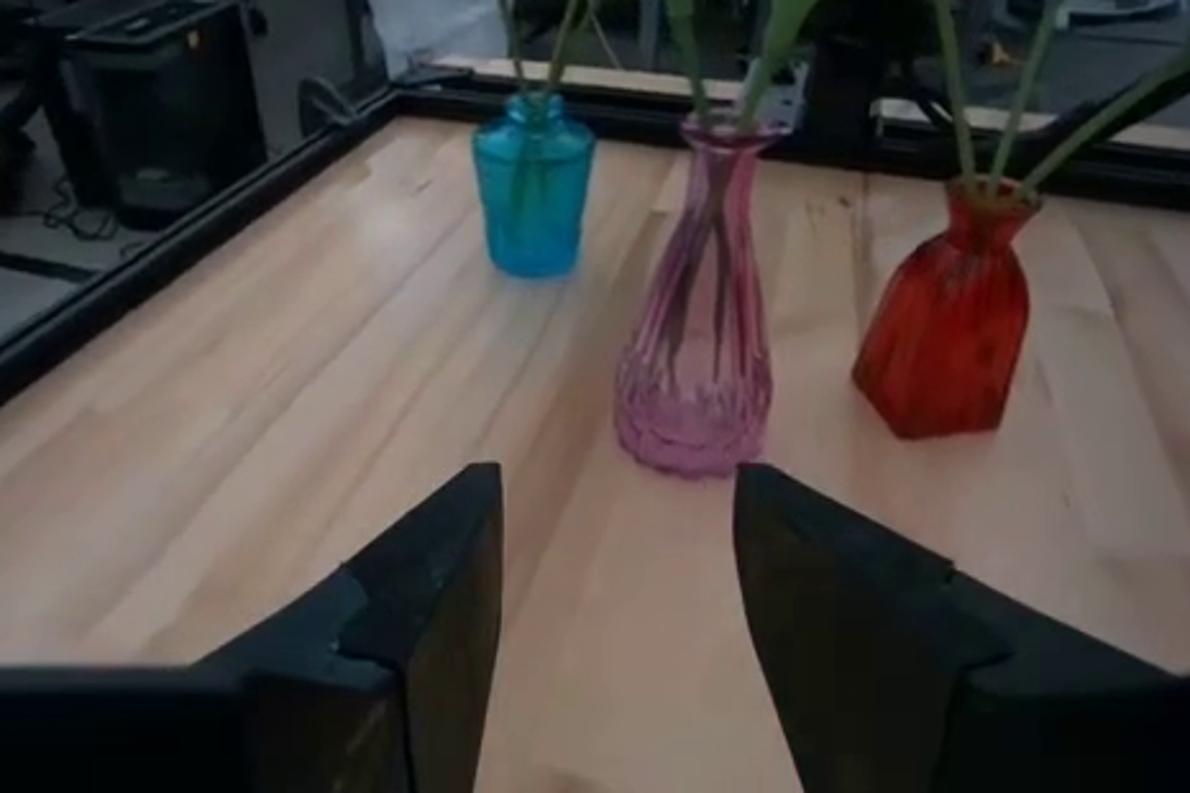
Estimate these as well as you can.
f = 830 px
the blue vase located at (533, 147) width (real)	2.4 inches
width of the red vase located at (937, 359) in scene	2.3 inches
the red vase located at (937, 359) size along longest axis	4.1 inches
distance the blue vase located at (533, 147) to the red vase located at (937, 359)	9.3 inches
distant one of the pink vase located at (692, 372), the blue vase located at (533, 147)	the blue vase
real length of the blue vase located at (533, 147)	4.0 inches
